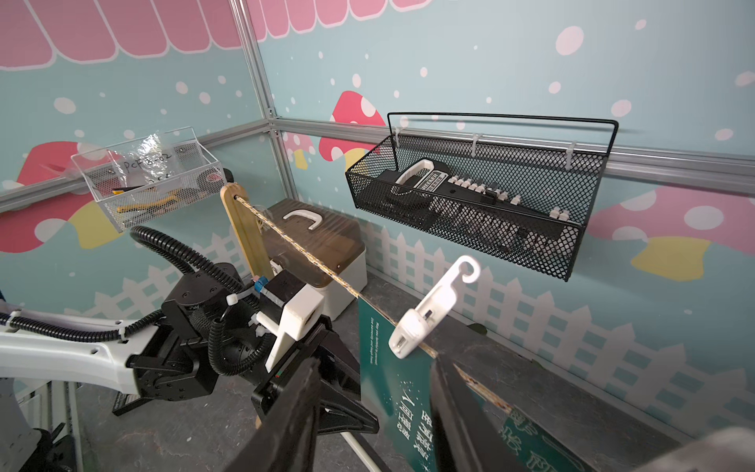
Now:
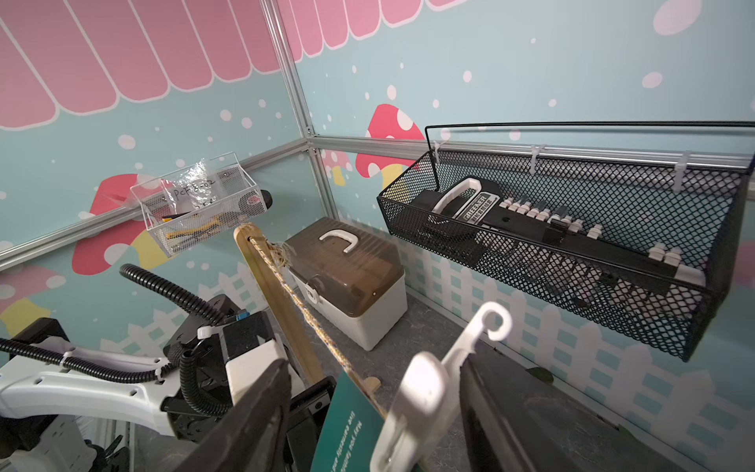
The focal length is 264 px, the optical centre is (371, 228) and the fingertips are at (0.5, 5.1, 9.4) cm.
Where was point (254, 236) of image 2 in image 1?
[241, 196]
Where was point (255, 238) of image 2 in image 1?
[242, 198]
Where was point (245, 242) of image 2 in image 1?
[232, 203]
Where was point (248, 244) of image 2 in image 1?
[236, 206]
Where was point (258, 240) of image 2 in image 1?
[242, 201]
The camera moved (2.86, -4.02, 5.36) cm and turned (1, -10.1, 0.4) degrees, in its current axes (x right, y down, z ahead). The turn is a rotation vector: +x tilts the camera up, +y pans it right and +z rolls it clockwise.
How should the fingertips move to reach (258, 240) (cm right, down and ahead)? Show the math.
In image 1: (242, 201)
Lens distortion: small
Corrected for the turn = (242, 201) rotated by (-1, 10.1, -0.4) degrees = (296, 208)
Shift in x = 296 - 258 = 38 px
Pixels from centre = 296 - 371 = -75 px
Depth = (focal length * move right - pixels from centre * move ahead) / shift = (264 * 2.86 - (-75) * 5.36) / 38 = (755.04 - (-402)) / 38 = 1157.04 / 38 = 30.4 cm
Right of the camera = (x - centre x) * depth / focal length = (258 - 371) * 30.4 / 264 = -13.0 cm
Down from the camera = (y - centre y) * depth / focal length = (240 - 228) * 30.4 / 264 = 1.4 cm
Offset = (right, down, depth) - fingertips = (-13.0, 1.4, 30.4) - (0.5, 5.1, 9.4) = (-13.5, -3.7, 21.0) cm
If I closed now, would that point be between the fingertips? no
